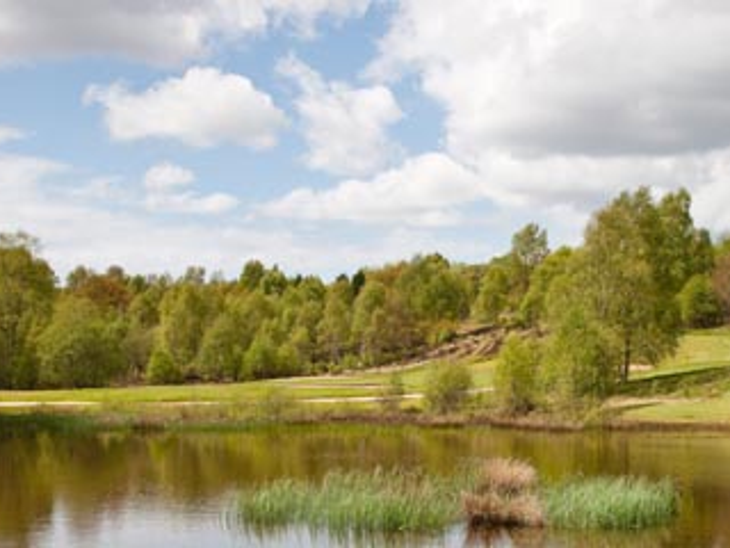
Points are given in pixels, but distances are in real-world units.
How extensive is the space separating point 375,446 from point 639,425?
12511 mm

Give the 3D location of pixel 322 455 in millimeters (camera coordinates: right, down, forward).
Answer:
(-1432, 6309, 38225)

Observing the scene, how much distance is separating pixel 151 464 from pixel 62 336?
47536 millimetres

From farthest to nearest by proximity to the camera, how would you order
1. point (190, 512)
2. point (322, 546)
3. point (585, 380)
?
1. point (585, 380)
2. point (190, 512)
3. point (322, 546)

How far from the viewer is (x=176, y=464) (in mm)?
36425

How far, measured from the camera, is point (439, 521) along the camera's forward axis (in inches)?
866

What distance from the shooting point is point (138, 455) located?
39882 mm

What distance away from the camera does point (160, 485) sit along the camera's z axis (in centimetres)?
3031

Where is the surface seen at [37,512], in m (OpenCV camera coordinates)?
(-7.31, 5.36, 25.24)

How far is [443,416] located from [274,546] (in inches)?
1278

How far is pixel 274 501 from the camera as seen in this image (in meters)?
23.7

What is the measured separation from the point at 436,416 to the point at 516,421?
4.17 meters

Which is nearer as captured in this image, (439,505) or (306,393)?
(439,505)

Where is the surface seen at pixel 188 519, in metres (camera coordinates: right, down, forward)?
(-3.80, 5.32, 24.06)

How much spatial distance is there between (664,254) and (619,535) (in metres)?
49.1

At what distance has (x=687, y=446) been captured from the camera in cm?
3814

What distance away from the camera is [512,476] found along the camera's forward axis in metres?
23.1

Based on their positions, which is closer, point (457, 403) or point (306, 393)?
point (457, 403)

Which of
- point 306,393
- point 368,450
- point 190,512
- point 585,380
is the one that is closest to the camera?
point 190,512

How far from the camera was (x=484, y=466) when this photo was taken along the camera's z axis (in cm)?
2385

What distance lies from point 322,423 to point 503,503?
106 feet

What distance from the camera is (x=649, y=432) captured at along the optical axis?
44.7 m

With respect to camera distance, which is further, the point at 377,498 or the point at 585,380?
the point at 585,380
